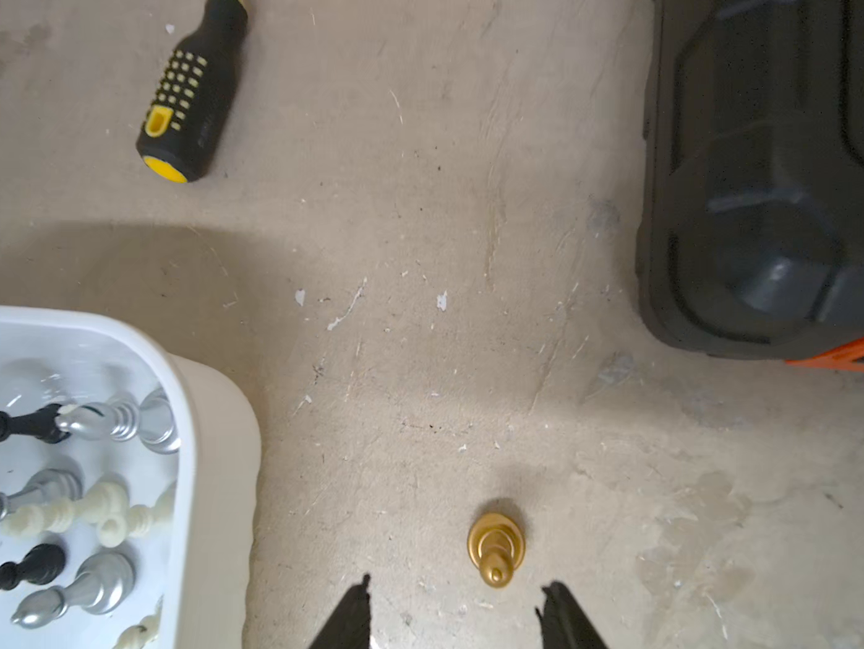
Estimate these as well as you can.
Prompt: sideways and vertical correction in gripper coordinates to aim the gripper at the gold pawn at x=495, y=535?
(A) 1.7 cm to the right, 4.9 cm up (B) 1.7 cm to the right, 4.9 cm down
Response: B

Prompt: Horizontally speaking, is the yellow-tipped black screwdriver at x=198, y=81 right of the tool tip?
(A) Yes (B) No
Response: B

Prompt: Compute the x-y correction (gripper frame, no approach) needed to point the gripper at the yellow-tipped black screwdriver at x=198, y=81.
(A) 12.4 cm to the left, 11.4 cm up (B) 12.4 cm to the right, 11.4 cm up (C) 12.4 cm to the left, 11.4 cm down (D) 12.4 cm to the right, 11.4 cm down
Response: A

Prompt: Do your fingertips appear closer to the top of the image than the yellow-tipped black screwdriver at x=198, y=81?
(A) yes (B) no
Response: B

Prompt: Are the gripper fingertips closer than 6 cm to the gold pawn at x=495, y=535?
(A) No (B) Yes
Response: A

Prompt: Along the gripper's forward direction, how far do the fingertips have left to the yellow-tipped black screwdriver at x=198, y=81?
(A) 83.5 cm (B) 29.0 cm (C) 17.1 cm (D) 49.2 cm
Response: C

